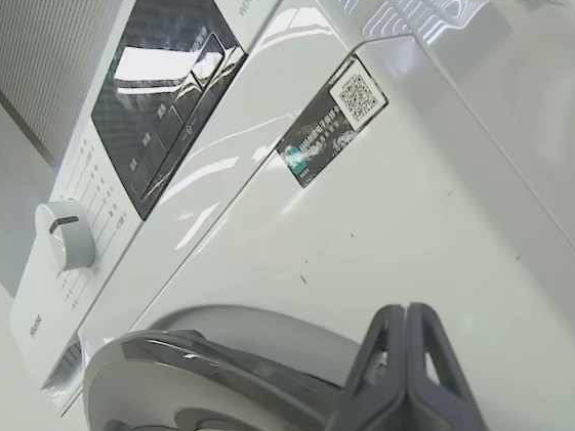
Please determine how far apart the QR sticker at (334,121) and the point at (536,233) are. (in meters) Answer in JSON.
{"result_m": 0.105}

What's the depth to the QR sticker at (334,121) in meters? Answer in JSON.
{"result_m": 0.235}

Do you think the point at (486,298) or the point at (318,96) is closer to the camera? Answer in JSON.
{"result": "point at (486,298)"}

